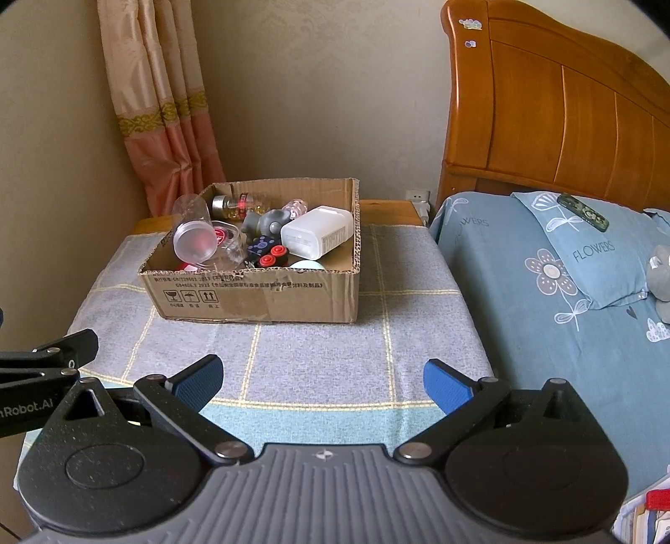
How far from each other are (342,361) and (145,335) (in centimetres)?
24.8

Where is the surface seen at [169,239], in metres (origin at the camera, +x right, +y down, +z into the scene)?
(-0.206, -0.063, 0.378)

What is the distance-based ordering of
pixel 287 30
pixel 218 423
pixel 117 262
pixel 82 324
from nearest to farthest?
pixel 218 423 < pixel 82 324 < pixel 117 262 < pixel 287 30

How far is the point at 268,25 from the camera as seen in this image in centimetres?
68.8

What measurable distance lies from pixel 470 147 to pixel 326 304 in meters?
0.69

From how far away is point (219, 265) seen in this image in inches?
15.32

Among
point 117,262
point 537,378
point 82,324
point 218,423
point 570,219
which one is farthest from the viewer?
point 570,219

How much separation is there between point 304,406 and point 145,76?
74.8cm

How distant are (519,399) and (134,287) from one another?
0.48 m

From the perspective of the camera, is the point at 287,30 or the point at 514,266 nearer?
the point at 514,266

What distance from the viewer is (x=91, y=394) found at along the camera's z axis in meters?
0.07

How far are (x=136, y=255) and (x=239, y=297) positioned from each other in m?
0.28

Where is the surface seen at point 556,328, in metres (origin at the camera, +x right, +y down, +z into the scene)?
(0.427, 0.076, 0.453)

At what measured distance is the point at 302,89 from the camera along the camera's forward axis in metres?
0.83

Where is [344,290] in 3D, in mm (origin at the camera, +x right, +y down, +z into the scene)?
(20, 3, 313)

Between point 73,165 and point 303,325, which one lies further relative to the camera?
point 73,165

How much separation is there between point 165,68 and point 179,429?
0.78 meters

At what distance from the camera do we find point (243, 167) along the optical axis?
3.368ft

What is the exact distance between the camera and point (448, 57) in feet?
2.29

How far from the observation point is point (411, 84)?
0.79m

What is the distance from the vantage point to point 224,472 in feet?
0.16

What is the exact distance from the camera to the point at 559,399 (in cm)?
7.0

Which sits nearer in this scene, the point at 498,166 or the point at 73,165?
the point at 73,165
